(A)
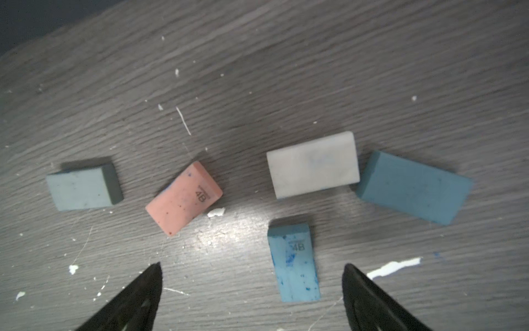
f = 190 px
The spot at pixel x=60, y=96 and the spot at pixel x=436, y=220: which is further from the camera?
Probably the spot at pixel x=60, y=96.
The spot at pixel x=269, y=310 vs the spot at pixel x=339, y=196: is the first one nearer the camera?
no
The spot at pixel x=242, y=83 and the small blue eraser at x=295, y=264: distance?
~101 millimetres
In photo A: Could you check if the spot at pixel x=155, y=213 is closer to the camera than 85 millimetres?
no
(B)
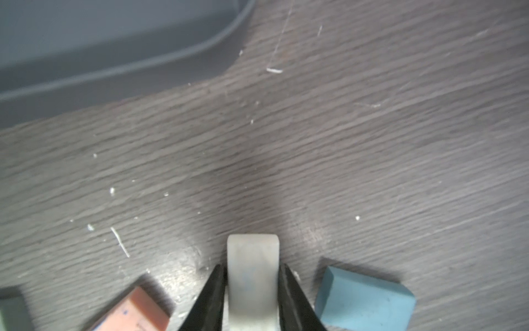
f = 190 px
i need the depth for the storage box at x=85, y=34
80 millimetres, roughly.
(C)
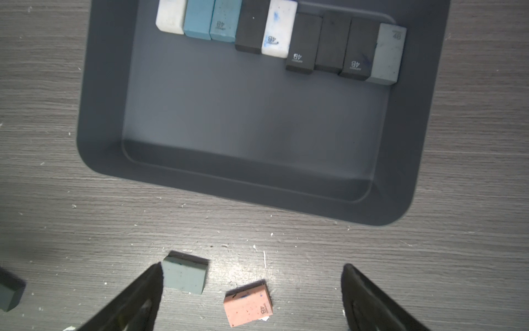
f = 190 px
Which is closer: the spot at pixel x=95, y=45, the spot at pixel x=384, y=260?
I'd say the spot at pixel x=95, y=45.
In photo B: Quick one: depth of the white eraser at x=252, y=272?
The depth is 85 millimetres.
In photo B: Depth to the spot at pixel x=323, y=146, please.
Close to 90 millimetres.
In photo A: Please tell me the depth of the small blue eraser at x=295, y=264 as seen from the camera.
It's 111 millimetres away.
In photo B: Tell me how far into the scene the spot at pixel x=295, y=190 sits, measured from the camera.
The spot at pixel x=295, y=190 sits about 92 millimetres away.
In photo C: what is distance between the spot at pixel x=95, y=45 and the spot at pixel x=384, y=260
320 millimetres or so.
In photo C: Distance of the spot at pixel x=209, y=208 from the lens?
Looks like 191 millimetres.
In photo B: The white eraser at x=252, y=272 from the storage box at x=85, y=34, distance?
About 123 millimetres apart.
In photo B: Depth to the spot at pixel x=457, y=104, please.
Approximately 88 millimetres.
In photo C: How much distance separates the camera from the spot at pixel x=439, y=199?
The depth is 176 millimetres.
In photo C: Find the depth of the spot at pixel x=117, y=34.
170 millimetres or so.
